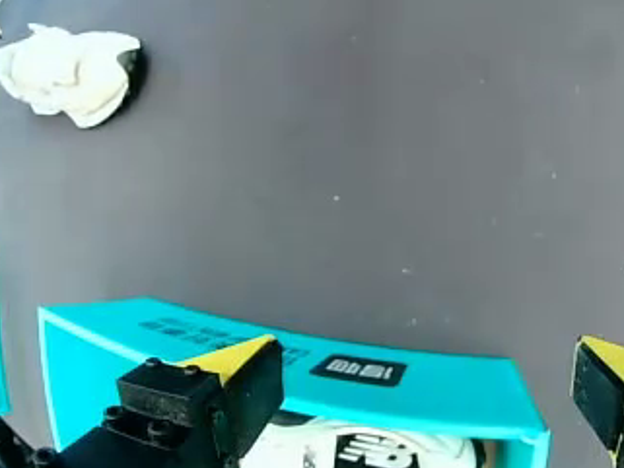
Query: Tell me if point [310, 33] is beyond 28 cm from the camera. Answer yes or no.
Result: yes
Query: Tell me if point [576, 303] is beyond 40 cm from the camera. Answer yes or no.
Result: no
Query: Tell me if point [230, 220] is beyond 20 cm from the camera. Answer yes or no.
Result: yes
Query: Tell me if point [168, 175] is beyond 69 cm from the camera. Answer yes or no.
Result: no
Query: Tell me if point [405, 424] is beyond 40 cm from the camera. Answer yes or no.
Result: no
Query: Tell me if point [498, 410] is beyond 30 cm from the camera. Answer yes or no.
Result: no
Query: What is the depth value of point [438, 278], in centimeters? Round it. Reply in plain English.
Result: Around 31 cm.
